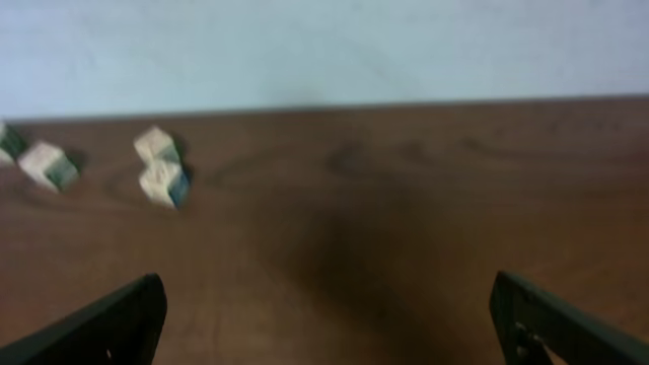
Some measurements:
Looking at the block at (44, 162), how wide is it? Best guess: 5.1 centimetres.
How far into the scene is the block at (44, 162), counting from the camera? The depth is 32.8 centimetres.
